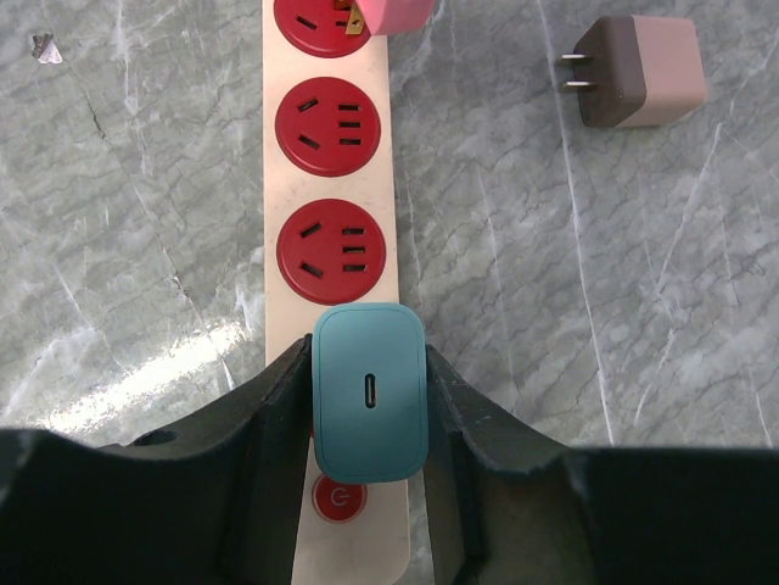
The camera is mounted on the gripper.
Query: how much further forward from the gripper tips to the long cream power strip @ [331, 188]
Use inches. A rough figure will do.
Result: 2 inches
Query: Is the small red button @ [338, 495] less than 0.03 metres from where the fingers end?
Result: no
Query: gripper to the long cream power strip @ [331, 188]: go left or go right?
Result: left
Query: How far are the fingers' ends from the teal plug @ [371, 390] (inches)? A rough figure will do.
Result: 1 inch
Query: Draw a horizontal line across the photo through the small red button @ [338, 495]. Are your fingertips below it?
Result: no
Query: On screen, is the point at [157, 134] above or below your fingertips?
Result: above
